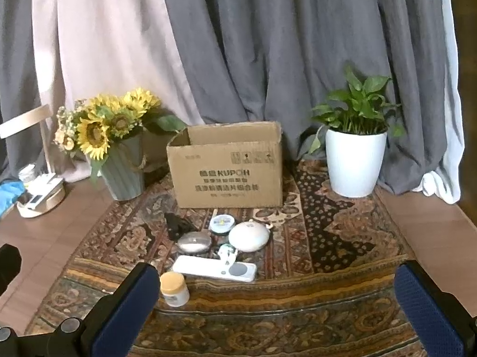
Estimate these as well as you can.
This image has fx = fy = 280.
For the white remote versus the box @ (219, 165) in the camera frame, the vertical direction is down.
For the white potted plant @ (357, 115) to end up where the box @ (219, 165) is, the camera-frame move is 284 mm left, 109 mm down and 22 mm back.
Measured against the white remote, the white potted plant falls to the right in the image.
